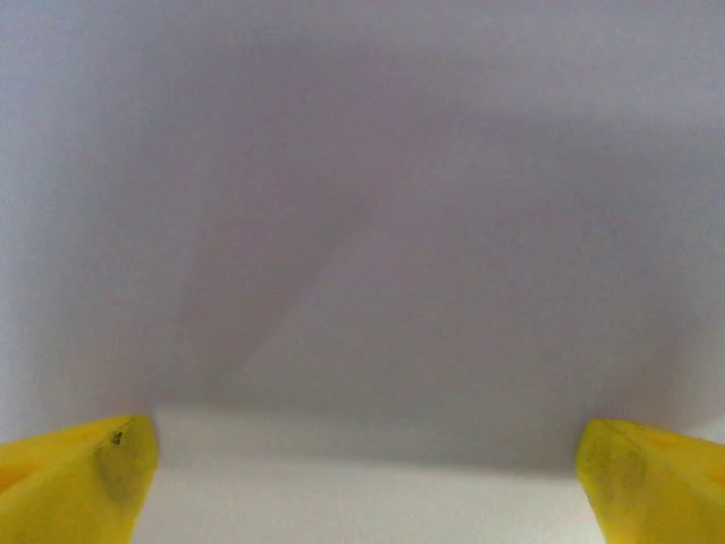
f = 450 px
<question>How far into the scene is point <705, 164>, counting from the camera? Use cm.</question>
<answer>7.5 cm</answer>
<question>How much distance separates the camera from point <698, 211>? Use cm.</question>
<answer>7.7 cm</answer>
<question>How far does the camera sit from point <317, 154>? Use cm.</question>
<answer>7.7 cm</answer>
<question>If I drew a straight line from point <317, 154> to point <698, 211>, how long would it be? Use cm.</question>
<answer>6.7 cm</answer>
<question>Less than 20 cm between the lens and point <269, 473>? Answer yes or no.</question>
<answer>Yes</answer>
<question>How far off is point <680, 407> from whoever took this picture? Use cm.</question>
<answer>8.8 cm</answer>
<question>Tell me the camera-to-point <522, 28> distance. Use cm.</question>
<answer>7.0 cm</answer>
